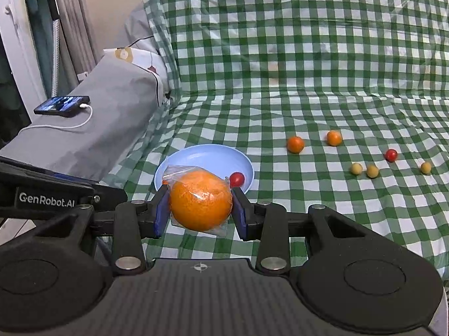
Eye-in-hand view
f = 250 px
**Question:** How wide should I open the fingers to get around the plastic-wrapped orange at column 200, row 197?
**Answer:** 3.2 cm.

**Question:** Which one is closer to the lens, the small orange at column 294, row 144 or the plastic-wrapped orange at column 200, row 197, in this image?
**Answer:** The plastic-wrapped orange.

